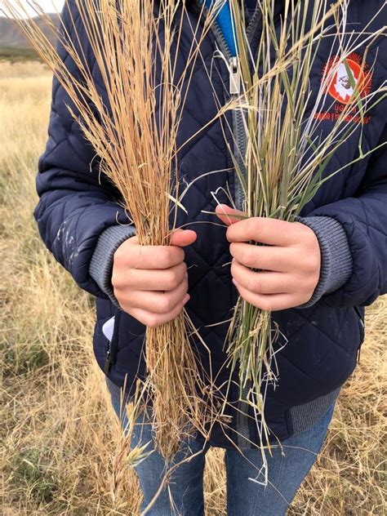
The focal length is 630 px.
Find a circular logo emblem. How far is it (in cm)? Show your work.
Position in the image: (348, 78)
Edge pixels: (344, 103), (352, 54)
Size in pixels = √((352 - 344)² + (103 - 54)²) = 50 px
True size ≈ 6.1 cm
Depth = focal length × true size / size in pixels = 630 × 6.1 / 50 = 76.9 cm
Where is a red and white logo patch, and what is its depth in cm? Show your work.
Position in the image: (345, 88)
Edge pixels: (343, 119), (350, 54)
Size in pixels = √((350 - 343)² + (119 - 54)²) = 65 px
True size ≈ 8.1 cm
Depth = focal length × true size / size in pixels = 630 × 8.1 / 65 = 78.5 cm
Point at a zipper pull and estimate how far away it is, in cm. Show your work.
Position in the image: (234, 76)
Edge pixels: (233, 56), (235, 94)
Size in pixels = √((235 - 233)² + (94 - 56)²) = 38 px
True size ≈ 4.4 cm
Depth = focal length × true size / size in pixels = 630 × 4.4 / 38 = 72.9 cm
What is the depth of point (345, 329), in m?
0.850
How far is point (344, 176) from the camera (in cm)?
81.2
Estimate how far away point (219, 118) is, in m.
0.778
